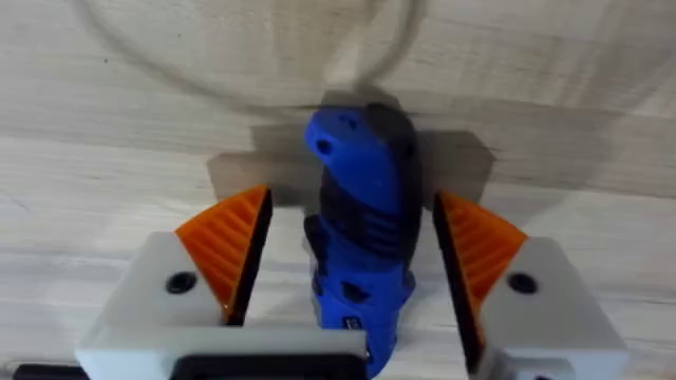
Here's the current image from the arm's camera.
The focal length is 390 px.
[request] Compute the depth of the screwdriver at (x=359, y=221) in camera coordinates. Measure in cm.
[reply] ~16.7 centimeters
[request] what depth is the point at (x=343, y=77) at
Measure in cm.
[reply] ~16.4 centimeters
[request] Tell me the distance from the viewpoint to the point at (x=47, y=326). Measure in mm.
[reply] ~295 millimeters
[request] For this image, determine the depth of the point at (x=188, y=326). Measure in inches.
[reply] ~5.0 inches
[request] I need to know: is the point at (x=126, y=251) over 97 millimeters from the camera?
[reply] yes
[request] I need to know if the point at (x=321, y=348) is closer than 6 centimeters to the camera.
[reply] no
